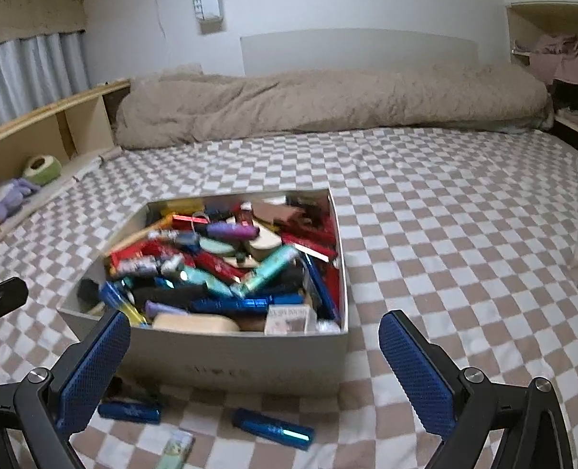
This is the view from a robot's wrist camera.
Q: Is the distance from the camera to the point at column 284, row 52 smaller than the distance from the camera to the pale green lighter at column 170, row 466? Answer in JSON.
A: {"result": false}
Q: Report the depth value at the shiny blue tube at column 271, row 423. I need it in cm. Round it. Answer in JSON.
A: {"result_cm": 24}
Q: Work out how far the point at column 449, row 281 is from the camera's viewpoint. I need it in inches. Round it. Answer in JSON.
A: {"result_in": 15}
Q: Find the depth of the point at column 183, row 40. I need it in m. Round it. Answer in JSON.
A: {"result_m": 1.11}
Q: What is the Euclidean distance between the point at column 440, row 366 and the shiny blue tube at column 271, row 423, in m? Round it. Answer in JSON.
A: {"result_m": 0.23}
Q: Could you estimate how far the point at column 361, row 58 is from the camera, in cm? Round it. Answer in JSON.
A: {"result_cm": 114}
